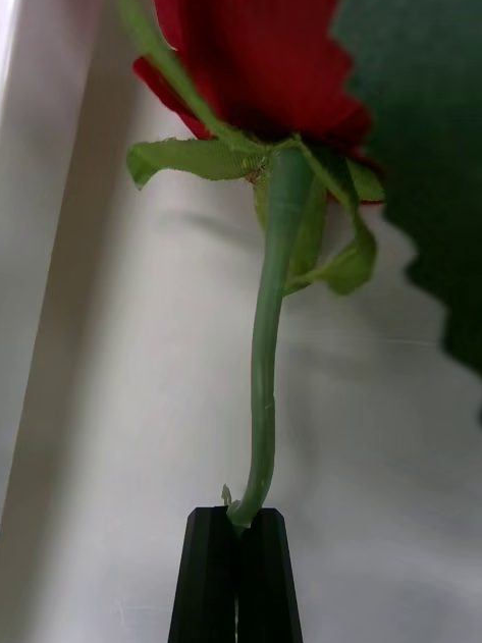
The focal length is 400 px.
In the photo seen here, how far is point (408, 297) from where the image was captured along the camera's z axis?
0.11m

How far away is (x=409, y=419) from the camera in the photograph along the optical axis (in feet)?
0.36

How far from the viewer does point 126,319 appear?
0.12m

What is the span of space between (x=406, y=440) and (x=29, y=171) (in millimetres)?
118

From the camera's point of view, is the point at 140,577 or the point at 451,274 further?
the point at 140,577

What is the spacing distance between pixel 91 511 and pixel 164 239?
0.295ft

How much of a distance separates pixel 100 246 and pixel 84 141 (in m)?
0.03

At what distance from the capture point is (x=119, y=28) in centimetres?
11.0

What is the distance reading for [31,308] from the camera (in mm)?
101

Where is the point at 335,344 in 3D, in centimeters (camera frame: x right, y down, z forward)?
(2.6, 0.7, 11.1)

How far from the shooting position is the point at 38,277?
0.10 m

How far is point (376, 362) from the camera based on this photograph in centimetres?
11.0

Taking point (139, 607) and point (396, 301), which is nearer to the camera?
point (396, 301)

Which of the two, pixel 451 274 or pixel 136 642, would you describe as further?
pixel 136 642

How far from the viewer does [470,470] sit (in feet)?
0.36

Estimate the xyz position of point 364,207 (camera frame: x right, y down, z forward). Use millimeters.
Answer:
(32, -30, 103)

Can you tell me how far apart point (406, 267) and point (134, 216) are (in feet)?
0.25

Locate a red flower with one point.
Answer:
(263,65)
